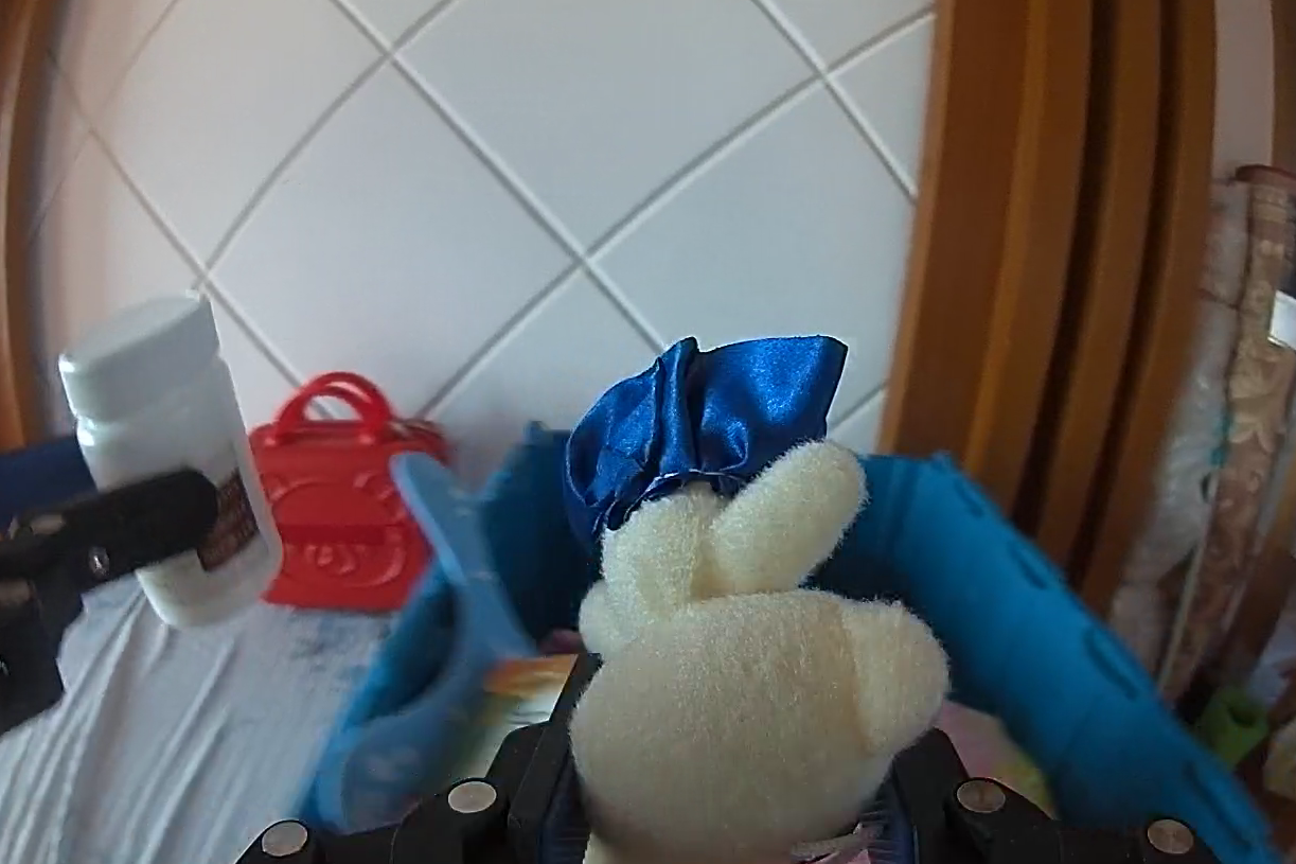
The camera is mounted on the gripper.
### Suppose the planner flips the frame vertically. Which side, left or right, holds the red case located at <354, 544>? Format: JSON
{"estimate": "left"}

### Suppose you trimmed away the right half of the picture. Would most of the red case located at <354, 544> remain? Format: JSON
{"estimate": "yes"}

